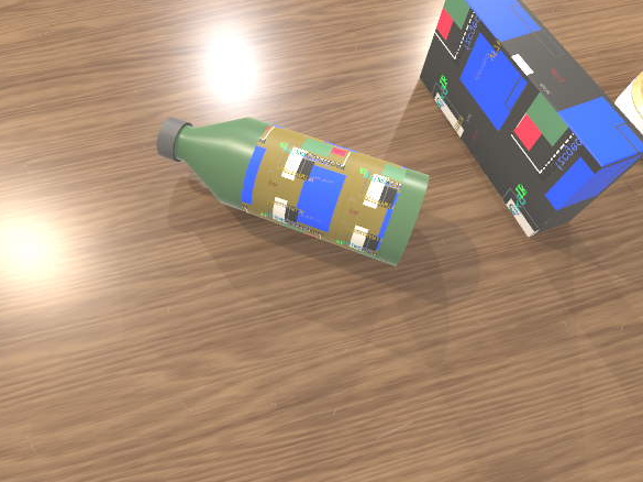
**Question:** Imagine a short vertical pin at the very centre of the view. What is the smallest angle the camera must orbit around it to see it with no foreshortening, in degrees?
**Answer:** approx. 65°

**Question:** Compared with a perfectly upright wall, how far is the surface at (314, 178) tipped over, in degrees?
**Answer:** approx. 69°

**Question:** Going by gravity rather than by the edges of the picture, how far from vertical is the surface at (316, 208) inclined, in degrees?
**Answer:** approx. 37°

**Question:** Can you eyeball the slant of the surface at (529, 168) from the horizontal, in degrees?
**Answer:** approx. 90°

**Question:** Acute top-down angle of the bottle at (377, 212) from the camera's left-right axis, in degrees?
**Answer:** approx. 20°

